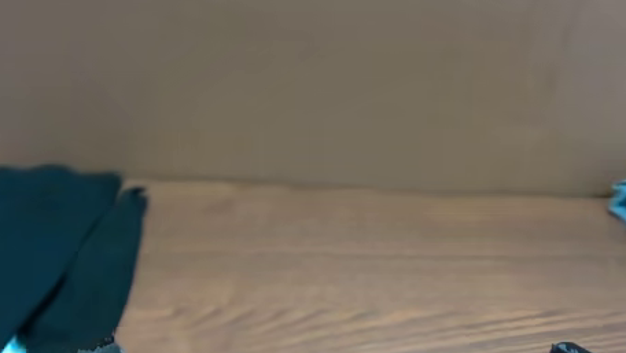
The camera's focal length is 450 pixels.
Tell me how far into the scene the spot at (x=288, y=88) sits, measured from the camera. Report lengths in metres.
0.563m
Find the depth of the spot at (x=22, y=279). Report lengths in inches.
15.1in
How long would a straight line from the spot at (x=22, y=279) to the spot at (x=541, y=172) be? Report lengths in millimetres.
647mm
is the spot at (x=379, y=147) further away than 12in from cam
yes
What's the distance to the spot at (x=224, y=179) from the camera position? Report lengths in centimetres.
62.7cm
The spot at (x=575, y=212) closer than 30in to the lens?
yes
